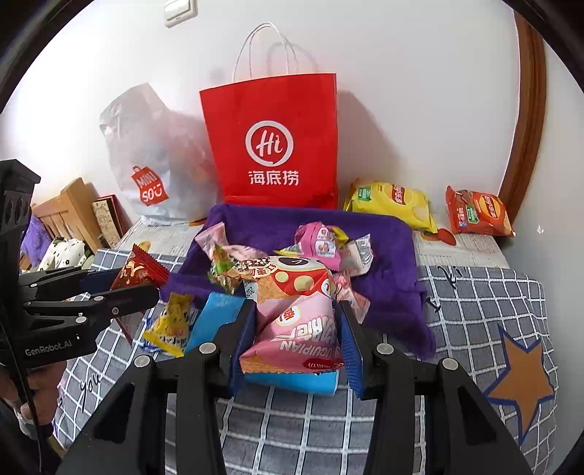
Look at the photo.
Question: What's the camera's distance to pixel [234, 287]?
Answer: ~286 mm

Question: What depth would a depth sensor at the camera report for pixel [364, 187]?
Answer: ~430 mm

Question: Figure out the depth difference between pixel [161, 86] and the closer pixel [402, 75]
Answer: ~57 mm

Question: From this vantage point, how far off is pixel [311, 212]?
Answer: ~402 mm

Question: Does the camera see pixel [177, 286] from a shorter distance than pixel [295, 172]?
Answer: yep

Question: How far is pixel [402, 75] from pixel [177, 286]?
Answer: ~547 mm

